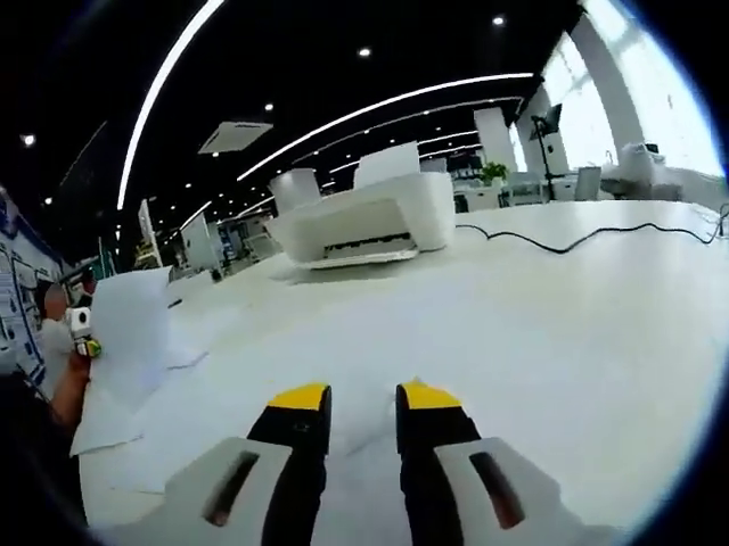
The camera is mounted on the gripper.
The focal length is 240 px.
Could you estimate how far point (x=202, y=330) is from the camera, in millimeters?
I'd estimate 365 millimeters.

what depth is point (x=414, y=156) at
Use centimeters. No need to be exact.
I'd estimate 64 centimeters.

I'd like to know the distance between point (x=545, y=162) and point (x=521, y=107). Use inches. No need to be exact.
Roughly 158 inches in a straight line.

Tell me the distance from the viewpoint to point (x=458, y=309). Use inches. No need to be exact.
The depth is 9 inches.

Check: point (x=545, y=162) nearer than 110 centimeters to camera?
no

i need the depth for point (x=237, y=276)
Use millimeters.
About 843 millimeters.

